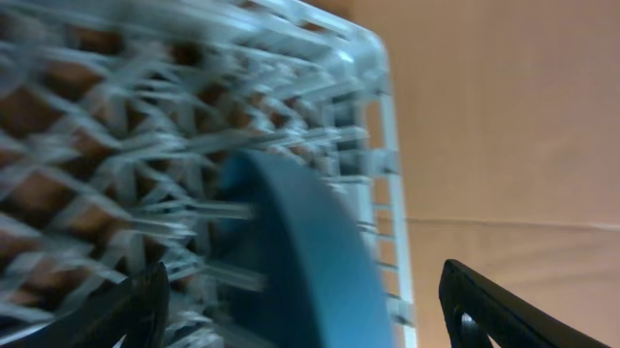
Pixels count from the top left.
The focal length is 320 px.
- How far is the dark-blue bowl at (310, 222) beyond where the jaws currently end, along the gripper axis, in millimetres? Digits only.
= 47
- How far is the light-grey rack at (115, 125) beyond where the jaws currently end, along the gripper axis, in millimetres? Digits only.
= 154
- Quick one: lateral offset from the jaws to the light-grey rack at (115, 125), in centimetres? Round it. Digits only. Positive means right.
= -14
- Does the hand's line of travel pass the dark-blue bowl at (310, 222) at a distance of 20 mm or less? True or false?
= True
